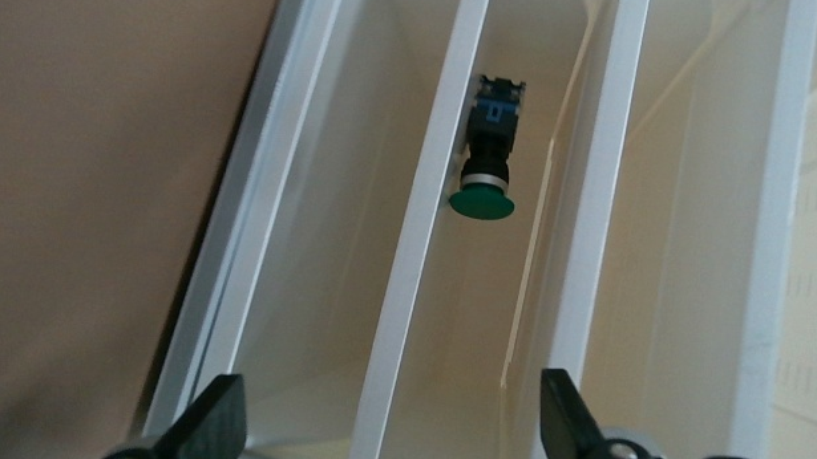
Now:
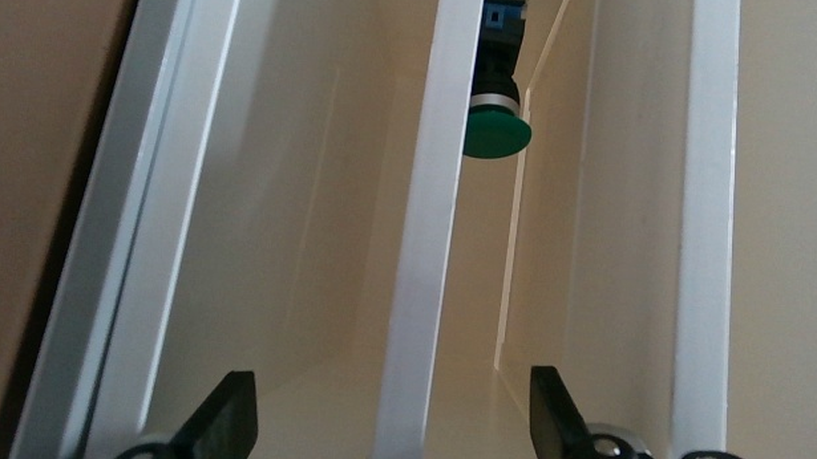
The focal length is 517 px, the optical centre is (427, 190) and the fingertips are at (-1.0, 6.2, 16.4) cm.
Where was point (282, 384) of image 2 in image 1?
[319, 374]
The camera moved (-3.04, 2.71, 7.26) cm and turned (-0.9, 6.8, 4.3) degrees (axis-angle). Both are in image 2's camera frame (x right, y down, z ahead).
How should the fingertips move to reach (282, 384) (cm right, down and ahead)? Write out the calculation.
Match in image 1: (319, 374)
Lens distortion: small, but there's too little parallax to triangulate reliably
Depth by eye ≈ 25.3 cm
Right of the camera = (x - centre x) × depth / focal length = (282 - 427) × 25.3 / 517 = -7.1 cm
Down from the camera = (y - centre y) × depth / focal length = (384 - 190) × 25.3 / 517 = 9.5 cm
Offset = (right, down, depth) - fingertips = (-7.1, 9.5, 25.3) - (-1.0, 6.2, 16.4) = (-6.1, 3.3, 8.9) cm
Between the fingers? no
